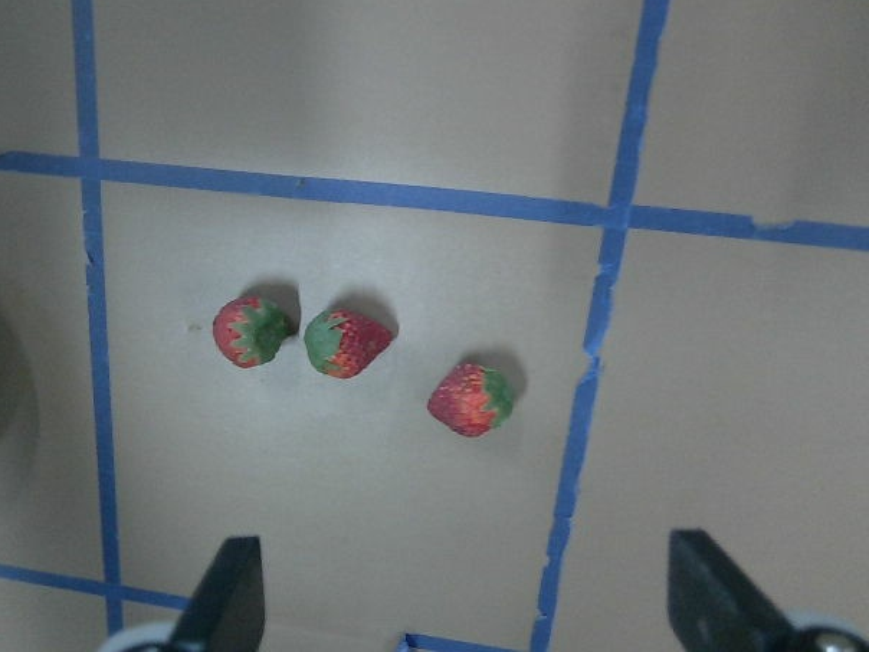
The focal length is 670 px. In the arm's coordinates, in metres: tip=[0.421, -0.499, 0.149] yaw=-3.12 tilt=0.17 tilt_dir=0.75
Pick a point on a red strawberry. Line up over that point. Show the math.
Red strawberry: pixel (474, 399)
Going straight down, the gripper lands at: (480, 376)
Gap right in the picture ≈ -0.002 m
Gap up in the picture ≈ -0.008 m
Picture right, in the arm's axes = (cos(yaw), sin(yaw)) = (cos(-3.12), sin(-3.12)) = (-1.000, -0.022)
Picture up, in the arm's axes = (-sin(yaw), cos(yaw)) = (0.022, -1.000)
Move = gap right * picture right + gap up * picture up = -0.002 * (-1.000, -0.022) + (-0.008) * (0.022, -1.000) = (0.002, 0.008) m
Goal = tip + move = (0.421, -0.499) + (0.002, 0.008) = (0.423, -0.491) m
Distance to move = sqrt(0.002^2 + 0.008^2) = 0.008 m
Lined up before the move (within 0.02 m)? 0.008 < 0.02, so yes
